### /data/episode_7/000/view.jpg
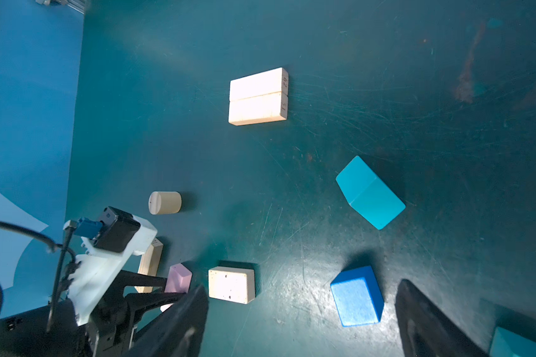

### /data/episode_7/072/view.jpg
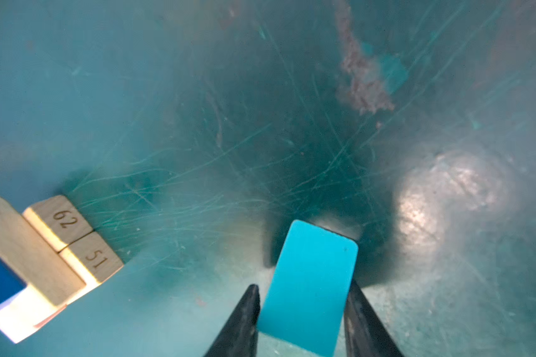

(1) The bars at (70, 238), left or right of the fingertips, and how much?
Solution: Left by 11.7 centimetres.
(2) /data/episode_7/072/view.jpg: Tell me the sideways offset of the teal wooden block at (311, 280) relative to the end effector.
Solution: Right by 0.7 centimetres.
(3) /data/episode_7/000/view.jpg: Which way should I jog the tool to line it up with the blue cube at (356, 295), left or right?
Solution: Right.
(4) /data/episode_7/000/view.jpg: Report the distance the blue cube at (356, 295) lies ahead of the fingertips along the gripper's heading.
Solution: ~4.2 centimetres.
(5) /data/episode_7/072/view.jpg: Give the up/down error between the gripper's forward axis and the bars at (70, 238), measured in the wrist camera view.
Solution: Up by 0.8 centimetres.
